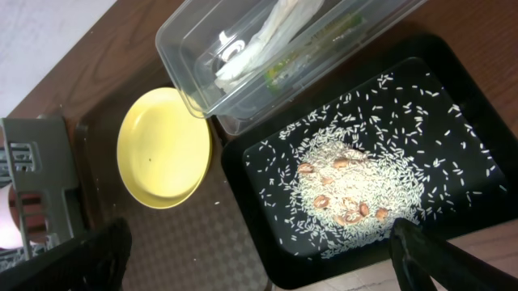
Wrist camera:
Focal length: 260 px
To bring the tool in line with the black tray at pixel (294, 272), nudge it right.
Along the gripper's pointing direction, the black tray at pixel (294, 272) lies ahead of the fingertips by 6.1 inches.
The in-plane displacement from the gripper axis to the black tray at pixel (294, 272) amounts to 1.8 inches to the right and 8.0 inches down.
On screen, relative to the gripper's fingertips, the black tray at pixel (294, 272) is lower.
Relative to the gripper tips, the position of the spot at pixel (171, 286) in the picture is lower.
